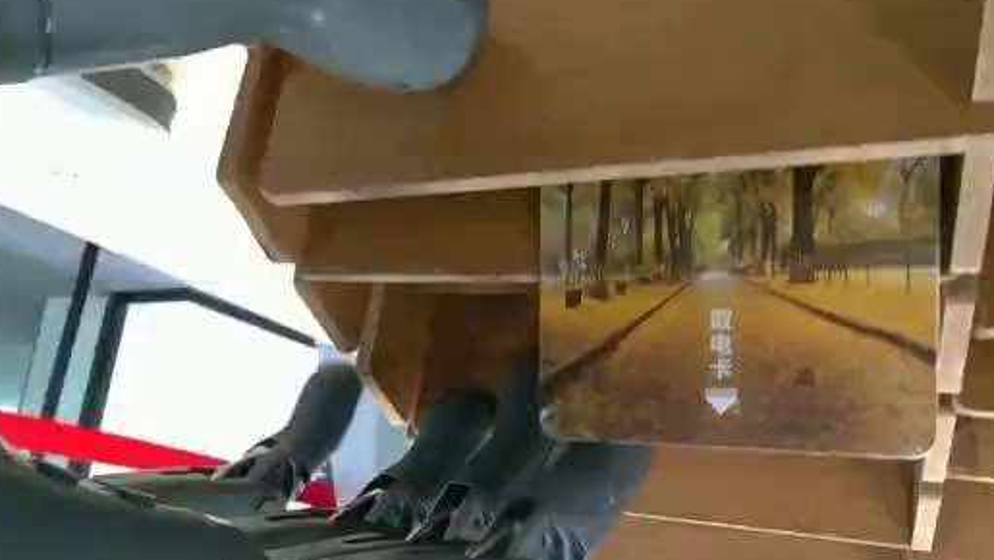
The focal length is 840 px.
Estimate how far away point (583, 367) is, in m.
0.132
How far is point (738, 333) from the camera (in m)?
0.122
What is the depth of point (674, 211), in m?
0.125
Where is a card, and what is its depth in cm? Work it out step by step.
Position in the image: (738, 313)
Opposite edges: (541, 308), (937, 308)
Apparent span = 937 - 541 = 396 px
True span ≈ 5.6 cm
Depth = focal length × true span / apparent span = 840 × 5.6 / 396 = 11.9 cm
